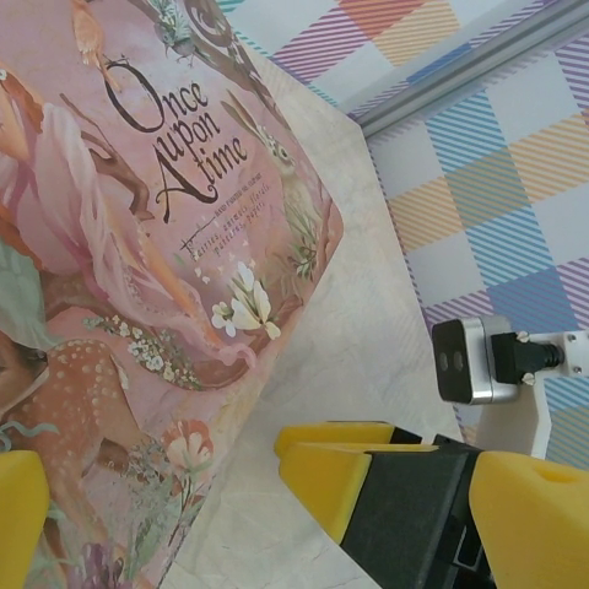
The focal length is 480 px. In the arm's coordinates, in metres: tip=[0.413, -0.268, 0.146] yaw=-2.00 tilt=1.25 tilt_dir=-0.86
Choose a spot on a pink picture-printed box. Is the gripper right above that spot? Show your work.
Pink picture-printed box: at (106, 223)
Spot straight below the gripper: (112, 505)
Gap right in the picture ≈ -0.020 m
Gap up in the picture ≈ 0.075 m
Picture right, in the arm's axes = (cos(yaw), sin(yaw)) = (cos(-2.00), sin(-2.00)) = (-0.416, -0.909)
Picture up, in the arm's axes = (-sin(yaw), cos(yaw)) = (0.909, -0.416)
Move = gap right · picture right + gap up · picture up = -0.020 · (-0.416, -0.909) + 0.075 · (0.909, -0.416) = (0.076, -0.013) m
Goal = tip + move = (0.413, -0.268) + (0.076, -0.013) = (0.489, -0.281) m
Distance to move = √(0.076² + (-0.013)²) = 0.077 m
Lined up (within 0.02 m)? 0.077 ≥ 0.02, so no
